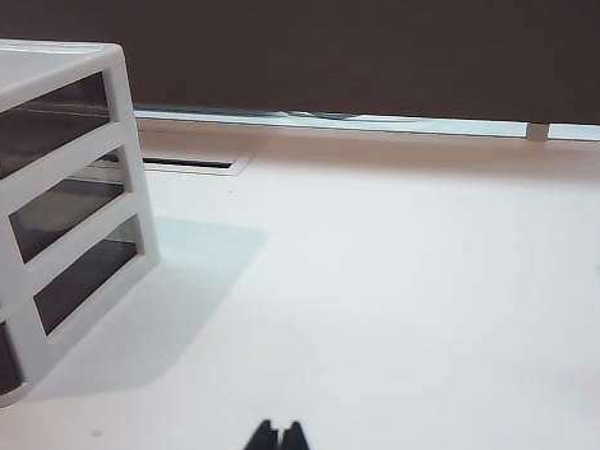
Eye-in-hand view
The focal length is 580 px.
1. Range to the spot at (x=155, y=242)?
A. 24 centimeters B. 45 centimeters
B
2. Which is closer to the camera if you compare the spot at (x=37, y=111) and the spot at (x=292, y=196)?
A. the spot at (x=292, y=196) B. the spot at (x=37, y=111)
B
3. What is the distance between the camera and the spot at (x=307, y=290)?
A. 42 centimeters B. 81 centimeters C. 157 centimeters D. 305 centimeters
A
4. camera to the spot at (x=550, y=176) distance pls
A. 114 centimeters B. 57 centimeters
B
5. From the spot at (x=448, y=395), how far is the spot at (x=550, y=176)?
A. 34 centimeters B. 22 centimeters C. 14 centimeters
A
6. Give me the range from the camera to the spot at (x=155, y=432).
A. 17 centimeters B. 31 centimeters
B
